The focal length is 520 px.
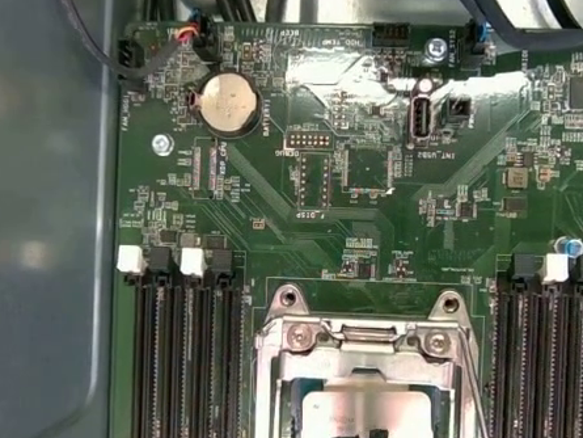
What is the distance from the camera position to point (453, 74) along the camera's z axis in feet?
0.59

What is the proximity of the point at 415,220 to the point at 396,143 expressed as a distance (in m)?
0.03

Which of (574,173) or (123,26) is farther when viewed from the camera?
(123,26)

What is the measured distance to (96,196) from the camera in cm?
18.1

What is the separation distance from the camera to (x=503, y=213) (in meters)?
0.17

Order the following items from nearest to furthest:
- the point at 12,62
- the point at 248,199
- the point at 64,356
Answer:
the point at 12,62
the point at 64,356
the point at 248,199

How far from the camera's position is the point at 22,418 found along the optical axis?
0.14 m

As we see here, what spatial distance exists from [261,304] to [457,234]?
72 mm

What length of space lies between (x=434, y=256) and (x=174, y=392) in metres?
0.10

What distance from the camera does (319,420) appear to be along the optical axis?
16.8cm

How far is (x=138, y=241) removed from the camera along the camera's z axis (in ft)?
0.62

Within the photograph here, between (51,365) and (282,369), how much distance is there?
70 millimetres

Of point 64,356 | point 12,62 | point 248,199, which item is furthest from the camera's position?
point 248,199

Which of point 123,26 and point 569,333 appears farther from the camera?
point 123,26

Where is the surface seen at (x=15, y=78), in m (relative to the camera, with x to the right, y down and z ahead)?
(-0.070, -0.036, 0.139)

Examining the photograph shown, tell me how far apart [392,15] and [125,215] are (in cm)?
12.2

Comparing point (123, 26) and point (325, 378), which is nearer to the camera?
point (325, 378)

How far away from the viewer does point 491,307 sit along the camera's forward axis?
172mm

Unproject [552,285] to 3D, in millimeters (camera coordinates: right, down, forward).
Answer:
(84, 21, 160)

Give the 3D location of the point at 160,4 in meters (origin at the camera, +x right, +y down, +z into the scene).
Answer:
(-0.050, -0.082, 0.206)

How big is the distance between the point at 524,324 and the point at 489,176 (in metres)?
0.05

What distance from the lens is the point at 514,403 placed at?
0.547ft

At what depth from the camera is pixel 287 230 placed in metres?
0.18
